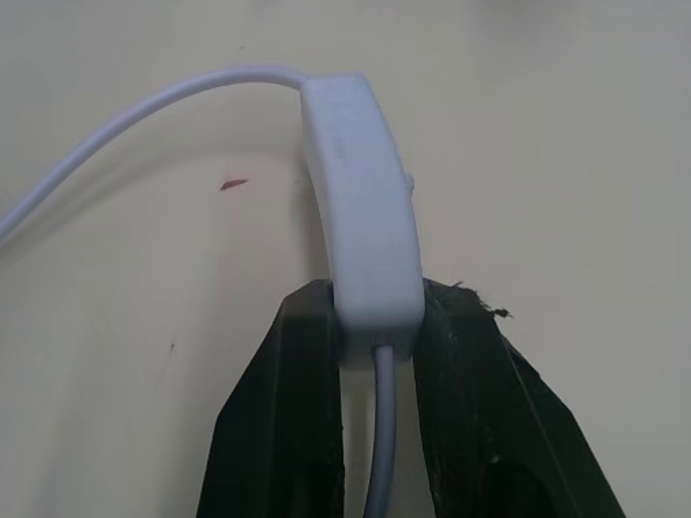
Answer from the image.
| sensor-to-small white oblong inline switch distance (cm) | 8.8 |
